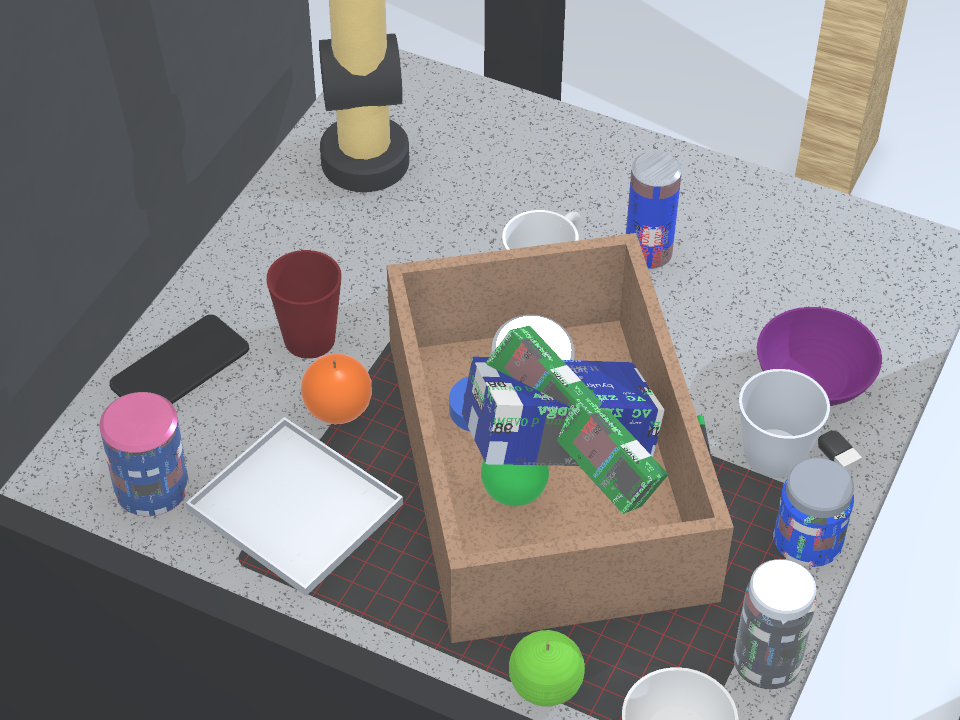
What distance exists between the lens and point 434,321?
204.2 centimetres

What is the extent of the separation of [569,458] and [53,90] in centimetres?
63.1

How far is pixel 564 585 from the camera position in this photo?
1793mm

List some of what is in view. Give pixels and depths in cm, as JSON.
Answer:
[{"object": "tray", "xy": [295, 505], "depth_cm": 193.1}, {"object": "phone", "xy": [183, 361], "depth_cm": 204.7}]

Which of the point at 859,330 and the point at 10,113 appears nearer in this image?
the point at 10,113

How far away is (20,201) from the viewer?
6.441 feet

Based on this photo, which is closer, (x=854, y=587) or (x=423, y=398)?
(x=423, y=398)

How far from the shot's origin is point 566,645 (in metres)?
1.760

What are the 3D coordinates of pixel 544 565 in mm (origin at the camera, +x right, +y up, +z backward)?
(58, -185, -1763)

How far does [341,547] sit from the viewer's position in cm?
189.8

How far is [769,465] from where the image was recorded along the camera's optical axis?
6.373ft

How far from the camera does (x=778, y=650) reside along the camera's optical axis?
174.4 centimetres

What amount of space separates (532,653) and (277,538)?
0.989 ft

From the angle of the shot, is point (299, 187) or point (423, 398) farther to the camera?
point (299, 187)

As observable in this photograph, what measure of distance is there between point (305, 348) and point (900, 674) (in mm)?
1197

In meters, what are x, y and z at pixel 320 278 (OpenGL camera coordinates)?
(-0.167, 0.085, -2.049)

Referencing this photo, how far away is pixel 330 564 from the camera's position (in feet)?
6.147

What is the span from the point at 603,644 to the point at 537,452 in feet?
0.626
